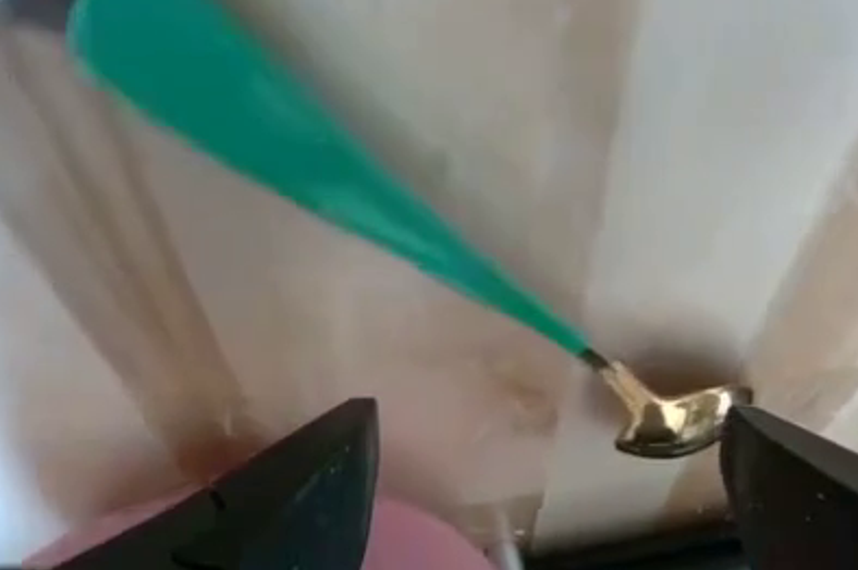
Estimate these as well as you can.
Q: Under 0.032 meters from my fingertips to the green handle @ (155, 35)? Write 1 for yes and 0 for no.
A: 0
